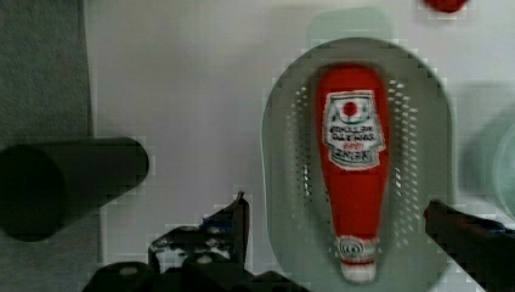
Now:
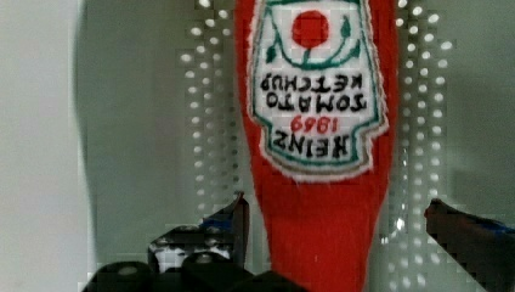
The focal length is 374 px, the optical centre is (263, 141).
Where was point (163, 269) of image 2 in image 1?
on the gripper
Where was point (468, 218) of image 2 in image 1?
on the gripper
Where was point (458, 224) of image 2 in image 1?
on the gripper
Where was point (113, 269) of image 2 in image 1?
on the gripper
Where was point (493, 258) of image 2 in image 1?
on the gripper
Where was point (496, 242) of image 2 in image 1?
on the gripper
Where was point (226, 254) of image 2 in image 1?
on the gripper
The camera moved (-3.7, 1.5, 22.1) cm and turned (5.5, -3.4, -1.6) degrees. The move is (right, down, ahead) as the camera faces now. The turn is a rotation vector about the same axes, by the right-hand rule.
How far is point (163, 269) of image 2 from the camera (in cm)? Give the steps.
In image 1: it moves with the camera, so can't triangulate
Estimated depth ≈ 10.8 cm
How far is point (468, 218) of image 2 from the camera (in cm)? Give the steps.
In image 1: it moves with the camera, so can't triangulate
Estimated depth ≈ 14.0 cm
